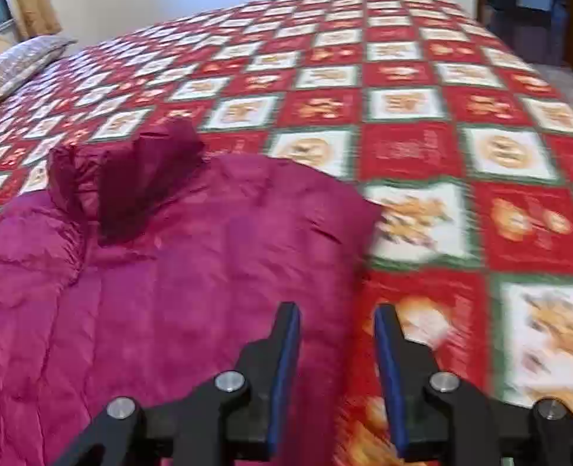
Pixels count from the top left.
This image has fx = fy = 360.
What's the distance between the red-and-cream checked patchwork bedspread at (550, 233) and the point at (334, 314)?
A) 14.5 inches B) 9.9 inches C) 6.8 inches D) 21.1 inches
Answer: C
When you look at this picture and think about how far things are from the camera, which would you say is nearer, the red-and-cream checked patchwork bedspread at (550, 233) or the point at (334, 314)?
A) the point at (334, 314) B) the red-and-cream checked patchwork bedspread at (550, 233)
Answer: A
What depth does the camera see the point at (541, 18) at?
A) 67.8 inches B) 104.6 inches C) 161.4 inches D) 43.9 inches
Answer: B
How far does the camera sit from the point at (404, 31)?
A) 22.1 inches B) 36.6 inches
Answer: A
